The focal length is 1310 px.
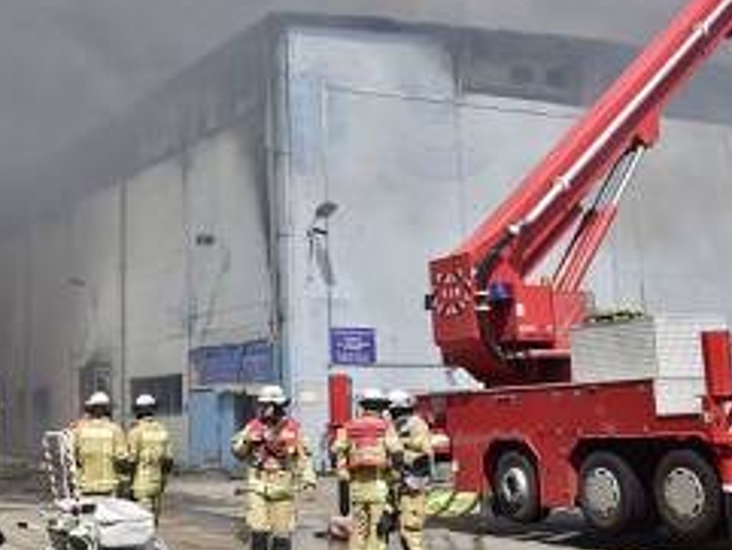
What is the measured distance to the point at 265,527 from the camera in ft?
31.7

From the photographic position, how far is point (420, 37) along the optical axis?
27790 mm

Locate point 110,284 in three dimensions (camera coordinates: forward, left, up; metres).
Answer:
(33.17, 6.51, -0.26)

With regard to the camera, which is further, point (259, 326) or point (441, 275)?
point (259, 326)

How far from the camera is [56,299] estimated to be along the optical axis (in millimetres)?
36861

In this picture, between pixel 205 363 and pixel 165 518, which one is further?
pixel 205 363

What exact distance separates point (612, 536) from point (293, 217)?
14.4 meters

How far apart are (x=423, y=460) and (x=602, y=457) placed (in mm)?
2361

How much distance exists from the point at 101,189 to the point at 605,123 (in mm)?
21647

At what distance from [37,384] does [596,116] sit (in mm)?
27634

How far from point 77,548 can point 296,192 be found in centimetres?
1886

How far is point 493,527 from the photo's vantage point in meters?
14.4

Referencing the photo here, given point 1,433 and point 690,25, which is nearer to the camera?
point 690,25

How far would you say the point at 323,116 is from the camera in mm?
26376

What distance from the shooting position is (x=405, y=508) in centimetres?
1019

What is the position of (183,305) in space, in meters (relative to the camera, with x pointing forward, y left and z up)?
(29.47, 4.10, -0.70)

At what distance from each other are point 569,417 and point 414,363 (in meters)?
15.0

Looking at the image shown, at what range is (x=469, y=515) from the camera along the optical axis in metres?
15.7

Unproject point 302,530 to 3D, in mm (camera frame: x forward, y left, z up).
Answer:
(14866, 732, -2805)

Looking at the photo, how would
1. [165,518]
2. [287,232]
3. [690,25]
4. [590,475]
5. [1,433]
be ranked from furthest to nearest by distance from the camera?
1. [1,433]
2. [287,232]
3. [165,518]
4. [690,25]
5. [590,475]

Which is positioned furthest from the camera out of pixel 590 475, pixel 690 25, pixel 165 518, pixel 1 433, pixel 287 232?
pixel 1 433

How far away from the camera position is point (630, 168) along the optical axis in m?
14.8

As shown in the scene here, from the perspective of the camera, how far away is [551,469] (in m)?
12.4
